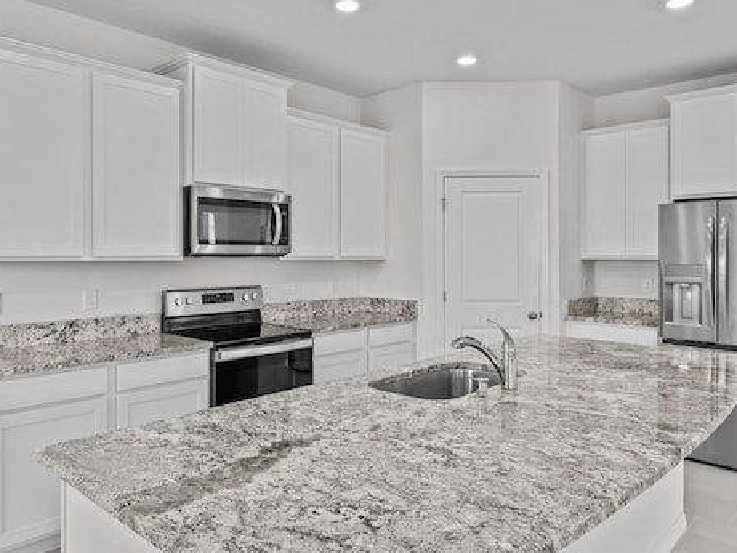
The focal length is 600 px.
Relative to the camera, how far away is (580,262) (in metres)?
4.91

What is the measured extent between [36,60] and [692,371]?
3.22 meters

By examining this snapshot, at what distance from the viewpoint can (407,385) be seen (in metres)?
2.30

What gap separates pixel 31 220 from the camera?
9.22ft

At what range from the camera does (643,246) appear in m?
4.60

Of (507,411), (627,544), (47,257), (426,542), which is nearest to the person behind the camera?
(426,542)

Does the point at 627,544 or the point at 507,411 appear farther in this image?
the point at 627,544

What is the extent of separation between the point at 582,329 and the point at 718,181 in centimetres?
138

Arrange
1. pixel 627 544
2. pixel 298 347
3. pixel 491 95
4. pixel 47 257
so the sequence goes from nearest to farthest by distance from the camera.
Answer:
pixel 627 544 < pixel 47 257 < pixel 298 347 < pixel 491 95

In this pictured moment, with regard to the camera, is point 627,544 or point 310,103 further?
point 310,103

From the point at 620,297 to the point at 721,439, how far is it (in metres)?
1.40

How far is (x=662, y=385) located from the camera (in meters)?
2.17

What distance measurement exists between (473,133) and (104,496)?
157 inches

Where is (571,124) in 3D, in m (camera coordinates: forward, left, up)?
(4.74, -1.59, 1.20)

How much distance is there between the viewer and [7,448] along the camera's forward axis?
2.55 m

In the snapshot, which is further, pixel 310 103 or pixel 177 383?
pixel 310 103

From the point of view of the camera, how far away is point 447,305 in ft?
15.4

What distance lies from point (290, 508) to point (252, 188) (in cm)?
282

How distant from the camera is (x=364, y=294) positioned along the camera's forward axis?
502cm

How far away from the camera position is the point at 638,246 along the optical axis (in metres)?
4.63

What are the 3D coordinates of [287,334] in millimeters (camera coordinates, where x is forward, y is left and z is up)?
(3637, 492, -347)

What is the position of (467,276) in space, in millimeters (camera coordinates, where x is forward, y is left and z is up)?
(4691, -761, 3)

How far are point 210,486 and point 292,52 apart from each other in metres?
3.27
